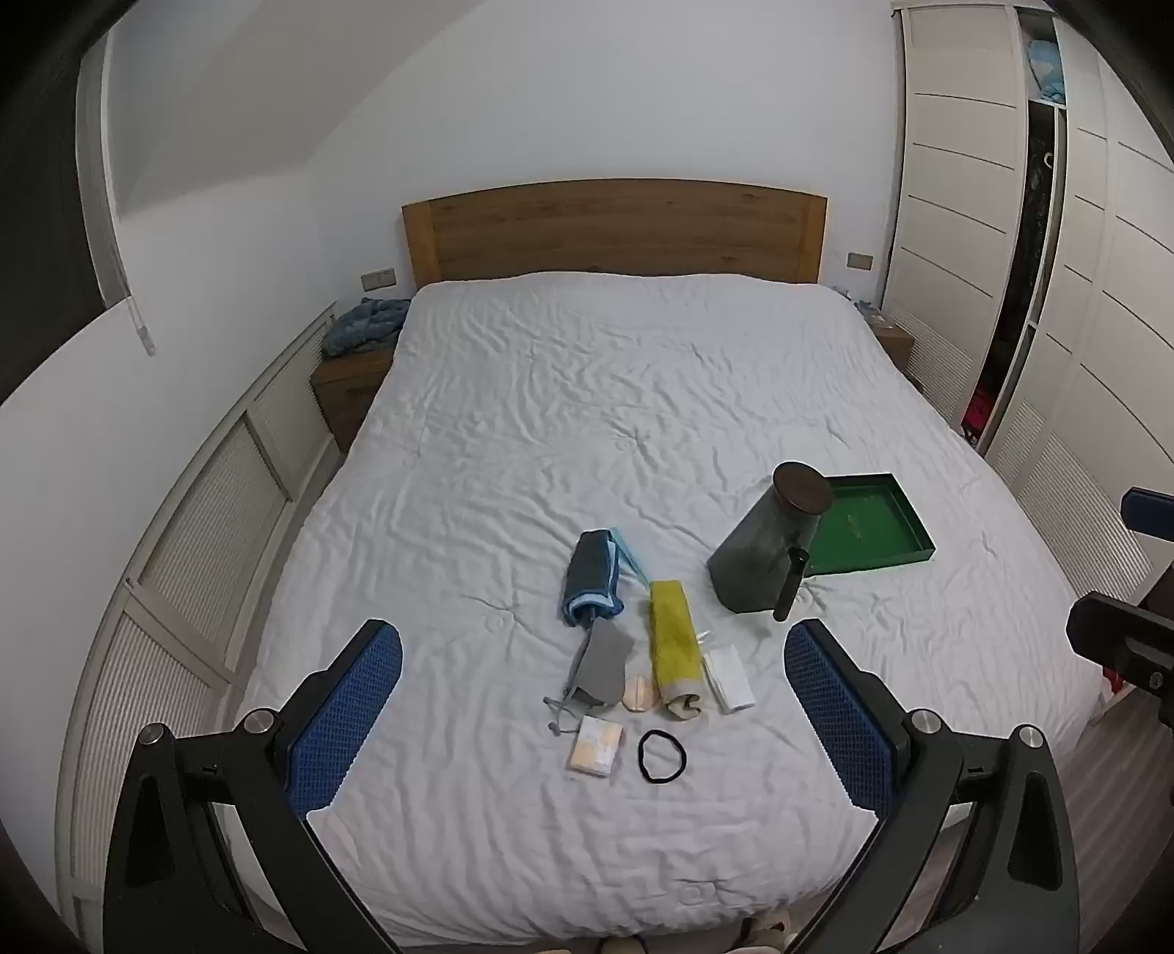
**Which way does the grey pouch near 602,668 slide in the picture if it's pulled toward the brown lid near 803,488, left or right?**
Right.

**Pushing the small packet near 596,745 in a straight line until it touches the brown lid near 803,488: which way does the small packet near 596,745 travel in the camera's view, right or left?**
Right.

